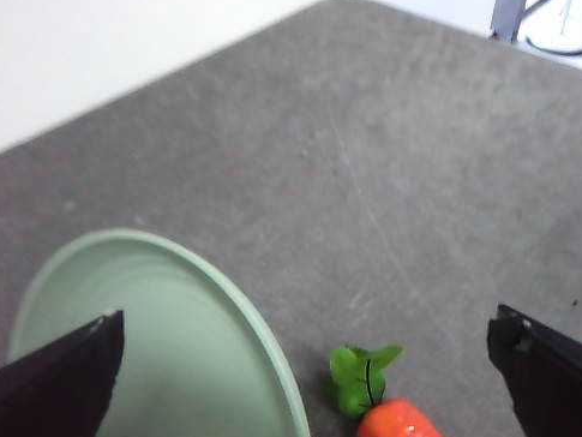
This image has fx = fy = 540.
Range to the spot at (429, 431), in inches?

The depth is 12.6 inches.

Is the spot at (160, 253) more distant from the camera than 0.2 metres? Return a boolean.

True

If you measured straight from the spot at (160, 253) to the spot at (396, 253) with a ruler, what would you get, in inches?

About 9.6 inches apart.

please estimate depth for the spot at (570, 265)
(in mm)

Depth: 446 millimetres.

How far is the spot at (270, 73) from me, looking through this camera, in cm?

Its depth is about 67.9 centimetres.

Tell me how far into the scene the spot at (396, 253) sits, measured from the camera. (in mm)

Roughly 461 millimetres from the viewpoint.

